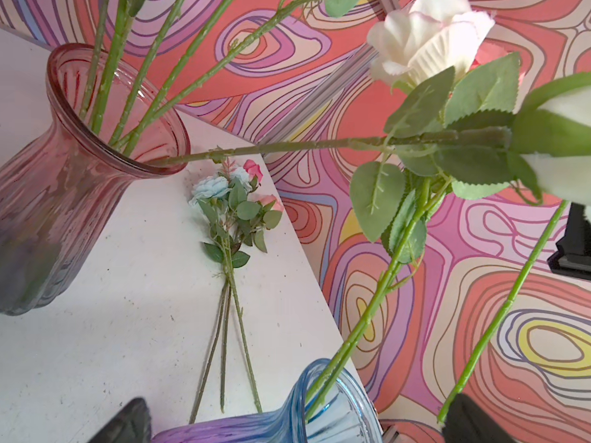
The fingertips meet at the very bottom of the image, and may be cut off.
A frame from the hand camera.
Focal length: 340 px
The range from the camera to the red vase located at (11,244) is 0.25 m.
In this image, the red vase sits on the gripper's left.
